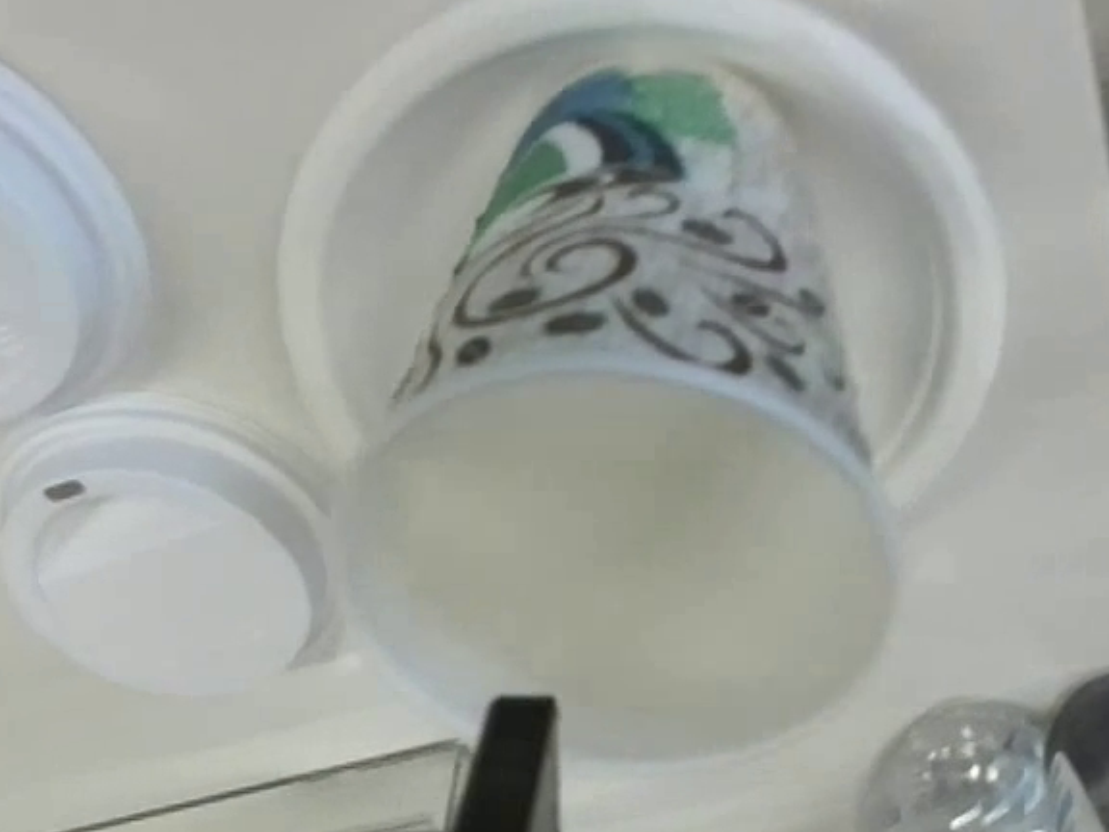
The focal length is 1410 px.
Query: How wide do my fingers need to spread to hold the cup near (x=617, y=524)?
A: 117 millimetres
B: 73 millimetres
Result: B
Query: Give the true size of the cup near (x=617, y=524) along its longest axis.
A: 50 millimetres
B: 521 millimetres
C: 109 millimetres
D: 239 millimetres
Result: C
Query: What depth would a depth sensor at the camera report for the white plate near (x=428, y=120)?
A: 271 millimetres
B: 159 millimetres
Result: A
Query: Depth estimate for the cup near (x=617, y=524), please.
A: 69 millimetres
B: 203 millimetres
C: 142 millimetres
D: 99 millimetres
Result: B
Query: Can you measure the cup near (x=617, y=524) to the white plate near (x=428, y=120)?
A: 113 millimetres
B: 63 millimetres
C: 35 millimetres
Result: A
